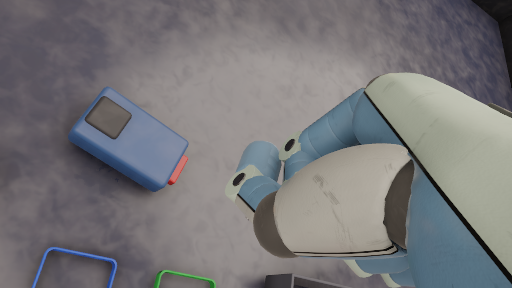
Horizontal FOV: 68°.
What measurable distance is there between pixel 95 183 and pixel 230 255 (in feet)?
0.781

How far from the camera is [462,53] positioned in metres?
1.320

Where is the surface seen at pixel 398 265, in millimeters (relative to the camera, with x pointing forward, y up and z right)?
(109, -35, 41)

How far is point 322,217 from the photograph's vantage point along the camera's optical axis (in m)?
0.082

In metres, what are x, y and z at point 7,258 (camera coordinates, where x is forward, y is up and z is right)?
(0.460, -0.139, -0.303)

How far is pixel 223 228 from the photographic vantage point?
625mm

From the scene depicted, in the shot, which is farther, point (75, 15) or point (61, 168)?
point (75, 15)

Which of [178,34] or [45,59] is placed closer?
[45,59]

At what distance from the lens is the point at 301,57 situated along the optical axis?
86.5 centimetres

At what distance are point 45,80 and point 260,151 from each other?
0.523m

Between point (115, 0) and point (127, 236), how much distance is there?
0.402 m

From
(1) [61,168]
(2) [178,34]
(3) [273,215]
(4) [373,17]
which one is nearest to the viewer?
(3) [273,215]

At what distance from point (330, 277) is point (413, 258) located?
69.0 cm

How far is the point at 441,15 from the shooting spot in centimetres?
132.9

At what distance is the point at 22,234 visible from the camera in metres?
0.476

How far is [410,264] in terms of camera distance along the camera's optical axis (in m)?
0.069

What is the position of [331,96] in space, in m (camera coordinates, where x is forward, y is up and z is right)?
(0.876, 0.110, 0.175)

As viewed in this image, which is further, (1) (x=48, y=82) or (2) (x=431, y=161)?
(1) (x=48, y=82)

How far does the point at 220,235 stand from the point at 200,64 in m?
0.315

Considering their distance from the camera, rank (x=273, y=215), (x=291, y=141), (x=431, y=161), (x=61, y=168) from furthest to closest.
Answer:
1. (x=61, y=168)
2. (x=291, y=141)
3. (x=273, y=215)
4. (x=431, y=161)

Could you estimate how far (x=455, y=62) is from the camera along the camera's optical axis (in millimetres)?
1269

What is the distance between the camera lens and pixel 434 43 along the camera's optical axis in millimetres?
1233

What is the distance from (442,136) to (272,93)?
717 millimetres
